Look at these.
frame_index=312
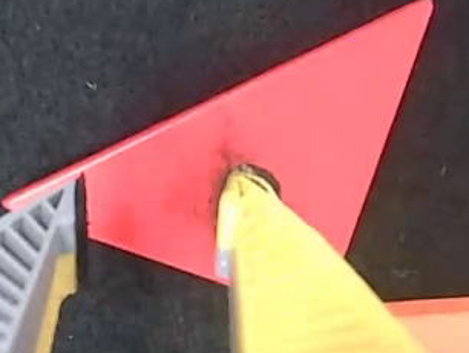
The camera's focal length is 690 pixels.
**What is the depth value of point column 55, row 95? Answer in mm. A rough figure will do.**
about 141 mm

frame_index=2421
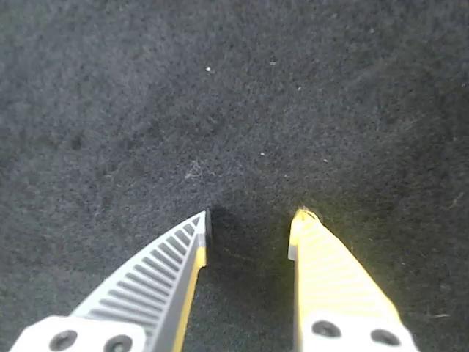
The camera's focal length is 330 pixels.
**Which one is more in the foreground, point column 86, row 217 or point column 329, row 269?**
point column 329, row 269

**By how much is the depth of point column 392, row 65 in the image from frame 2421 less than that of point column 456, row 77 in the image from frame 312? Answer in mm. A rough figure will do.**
22 mm

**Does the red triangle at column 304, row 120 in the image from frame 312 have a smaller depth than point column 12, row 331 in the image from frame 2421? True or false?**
true

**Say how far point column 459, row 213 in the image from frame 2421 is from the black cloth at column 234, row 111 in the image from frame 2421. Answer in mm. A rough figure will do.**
about 108 mm

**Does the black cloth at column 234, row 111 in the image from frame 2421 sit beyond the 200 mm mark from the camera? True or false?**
false

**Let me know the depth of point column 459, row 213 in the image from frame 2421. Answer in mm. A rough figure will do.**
about 146 mm

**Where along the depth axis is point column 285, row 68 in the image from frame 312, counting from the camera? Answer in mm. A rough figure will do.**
about 146 mm

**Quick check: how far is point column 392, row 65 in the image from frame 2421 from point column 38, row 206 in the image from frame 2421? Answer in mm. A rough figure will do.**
about 173 mm

